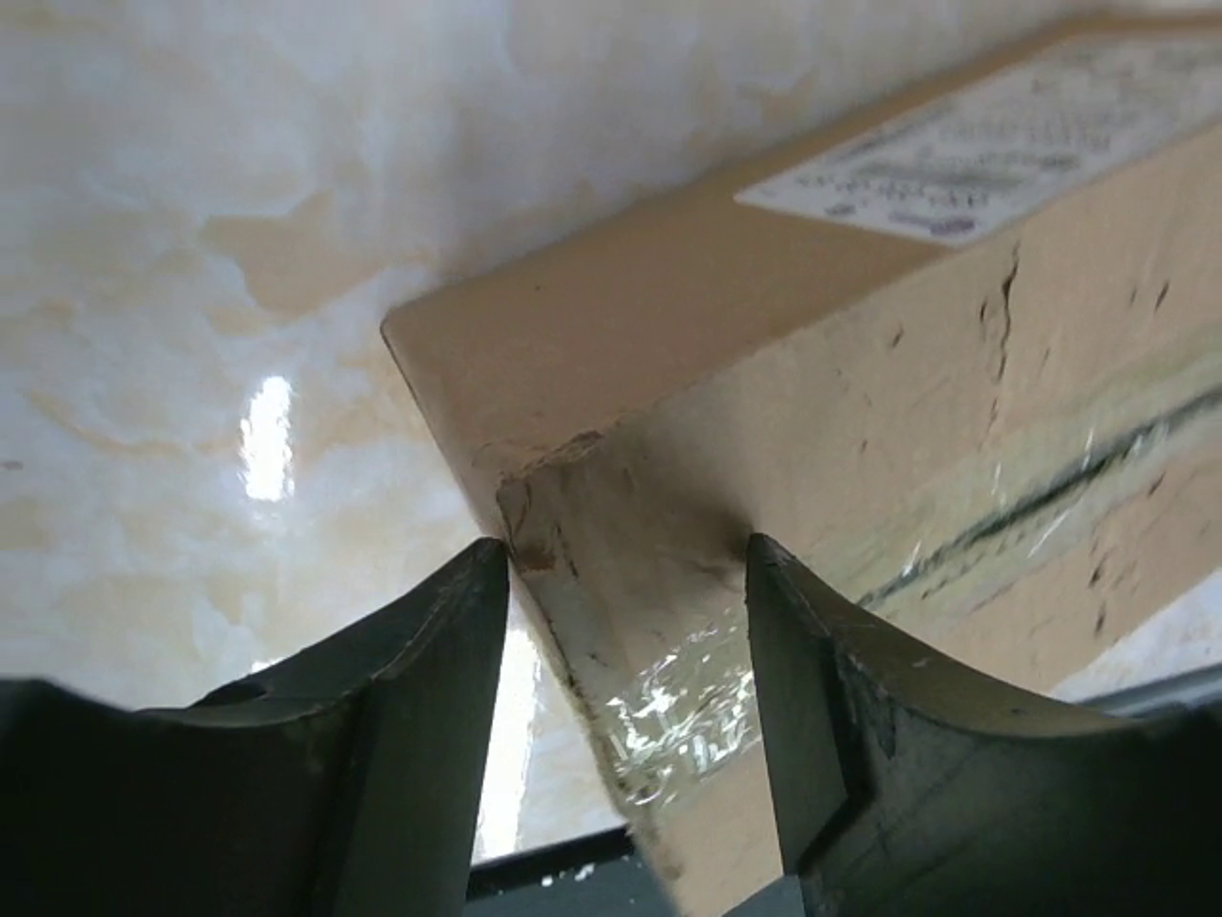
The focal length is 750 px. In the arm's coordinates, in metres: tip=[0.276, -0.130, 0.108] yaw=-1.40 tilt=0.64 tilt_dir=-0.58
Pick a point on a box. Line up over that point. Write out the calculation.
Box: at (909, 344)
Going straight down, the gripper lands at: (625, 555)
Offset right in the picture ≈ 0.058 m
Offset up in the picture ≈ 0.039 m
Picture right, in the arm's axes = (cos(yaw), sin(yaw)) = (cos(-1.40), sin(-1.40)) = (0.170, -0.985)
Picture up, in the arm's axes = (-sin(yaw), cos(yaw)) = (0.985, 0.170)
Move = offset right * picture right + offset up * picture up = 0.058 * (0.170, -0.985) + 0.039 * (0.985, 0.170) = (0.048, -0.051) m
New position = tip + move = (0.276, -0.130) + (0.048, -0.051) = (0.324, -0.181) m
Distance to move = sqrt(0.048^2 + (-0.051)^2) = 0.070 m
Lined up already (within 0.02 m)? 0.070 >= 0.02, so no
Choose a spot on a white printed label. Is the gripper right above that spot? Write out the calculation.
White printed label: at (965, 163)
Going straight down, the gripper lands at: (625, 555)
Offset right in the picture ≈ 0.104 m
Offset up in the picture ≈ 0.070 m
Picture right, in the arm's axes = (cos(yaw), sin(yaw)) = (cos(-1.40), sin(-1.40)) = (0.170, -0.985)
Picture up, in the arm's axes = (-sin(yaw), cos(yaw)) = (0.985, 0.170)
Move = offset right * picture right + offset up * picture up = 0.104 * (0.170, -0.985) + 0.070 * (0.985, 0.170) = (0.087, -0.091) m
New position = tip + move = (0.276, -0.130) + (0.087, -0.091) = (0.363, -0.221) m
Distance to move = sqrt(0.087^2 + (-0.091)^2) = 0.126 m
Lined up (within 0.02 m)? 0.126 >= 0.02, so no
